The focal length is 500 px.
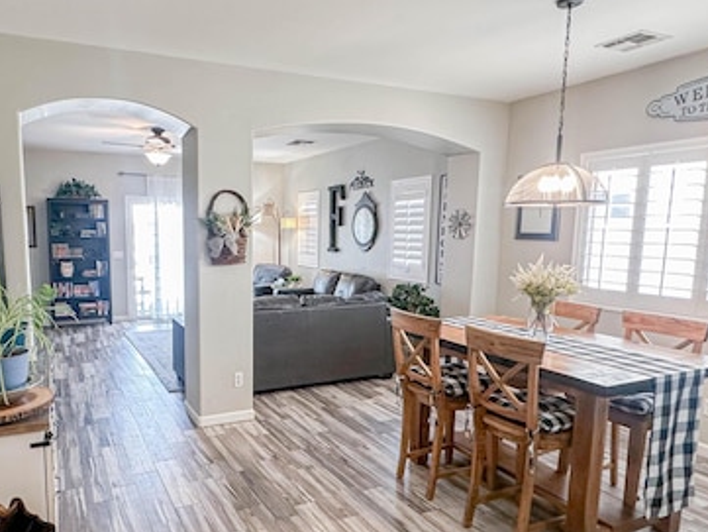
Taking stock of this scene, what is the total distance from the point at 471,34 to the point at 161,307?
6.45 metres

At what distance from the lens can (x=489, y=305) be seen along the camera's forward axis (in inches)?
213

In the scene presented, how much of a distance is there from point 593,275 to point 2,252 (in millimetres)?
4502

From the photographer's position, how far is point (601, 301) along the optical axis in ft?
15.0

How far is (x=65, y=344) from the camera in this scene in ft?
19.9

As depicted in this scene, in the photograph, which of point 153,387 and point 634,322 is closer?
point 634,322

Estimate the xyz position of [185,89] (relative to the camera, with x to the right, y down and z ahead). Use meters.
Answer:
(-1.24, -1.26, 3.54)

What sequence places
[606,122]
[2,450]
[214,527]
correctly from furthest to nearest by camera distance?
1. [606,122]
2. [214,527]
3. [2,450]

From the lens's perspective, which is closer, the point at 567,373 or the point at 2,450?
the point at 2,450

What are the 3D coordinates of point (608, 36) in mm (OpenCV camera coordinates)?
(1547, -1432, 3639)

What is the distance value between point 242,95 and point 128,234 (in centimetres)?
488

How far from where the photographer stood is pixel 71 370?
4975 millimetres

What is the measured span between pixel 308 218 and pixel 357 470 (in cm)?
559

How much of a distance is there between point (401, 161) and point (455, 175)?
1.20m

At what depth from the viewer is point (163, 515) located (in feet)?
8.27

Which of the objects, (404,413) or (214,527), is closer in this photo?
(214,527)

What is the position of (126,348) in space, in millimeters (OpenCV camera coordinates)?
(-2935, 1061, 5990)

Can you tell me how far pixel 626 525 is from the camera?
2.68 meters

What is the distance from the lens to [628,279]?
14.4 ft

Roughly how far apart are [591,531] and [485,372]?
0.83 metres

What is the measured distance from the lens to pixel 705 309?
398cm

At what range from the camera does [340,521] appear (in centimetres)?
264

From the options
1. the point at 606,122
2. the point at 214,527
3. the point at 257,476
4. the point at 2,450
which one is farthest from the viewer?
the point at 606,122
